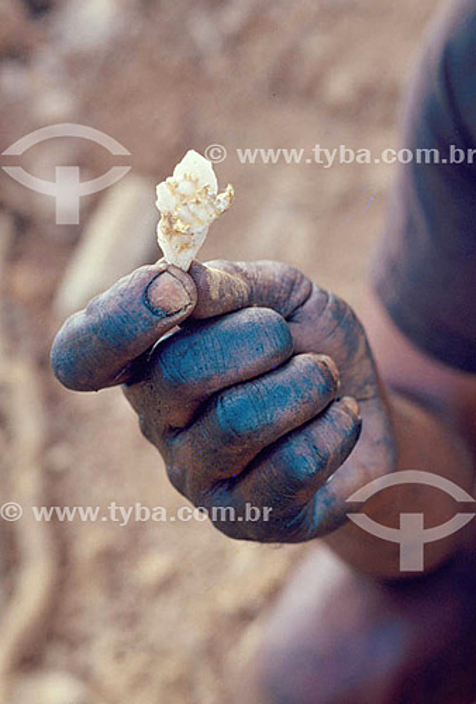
Input: is the white nugget thinner than 10 millimetres across
Output: no
Input: From this vantage point, how far off is the white nugget?
Output: about 361 millimetres
